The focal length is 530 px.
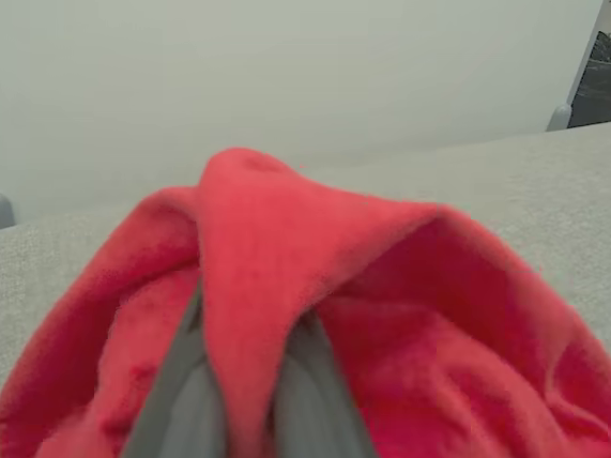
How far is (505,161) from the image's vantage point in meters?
0.43

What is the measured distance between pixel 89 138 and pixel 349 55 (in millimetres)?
357

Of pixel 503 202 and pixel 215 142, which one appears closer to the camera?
pixel 503 202

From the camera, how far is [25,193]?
57.0cm

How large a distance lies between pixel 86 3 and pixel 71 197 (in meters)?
0.23

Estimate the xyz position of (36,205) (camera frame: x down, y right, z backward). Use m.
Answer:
(-0.026, -0.316, -0.583)

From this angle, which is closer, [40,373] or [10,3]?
[40,373]

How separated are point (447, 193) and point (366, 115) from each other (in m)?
0.43

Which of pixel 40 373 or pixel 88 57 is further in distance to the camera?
pixel 88 57

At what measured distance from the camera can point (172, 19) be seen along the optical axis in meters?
0.56

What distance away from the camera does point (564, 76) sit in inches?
38.16

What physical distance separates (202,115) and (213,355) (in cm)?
59.8

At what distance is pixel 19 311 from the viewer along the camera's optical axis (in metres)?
0.24

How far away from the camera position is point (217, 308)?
0.08 m

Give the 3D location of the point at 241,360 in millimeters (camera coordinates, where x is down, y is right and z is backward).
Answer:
(19, -9, -75)

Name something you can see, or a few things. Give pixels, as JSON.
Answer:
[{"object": "red garment", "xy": [457, 327]}]

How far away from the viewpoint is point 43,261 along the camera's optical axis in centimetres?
28.1

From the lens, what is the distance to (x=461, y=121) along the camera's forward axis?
2.926 feet
